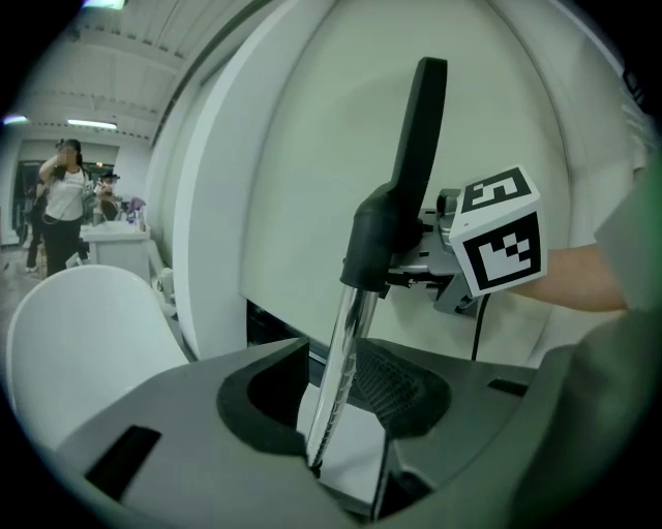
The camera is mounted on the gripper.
(1) Need to know if the surface at x=210, y=212 is further from the camera than the surface at x=445, y=348.
A: Yes
B: No
Solution: A
(2) Need to know if the surface at x=362, y=299 is further from the camera than the surface at x=321, y=337.
A: No
B: Yes
Solution: A
(3) Say the depth of the surface at x=326, y=216.
A: 31.2 centimeters
B: 19.9 centimeters
Solution: A
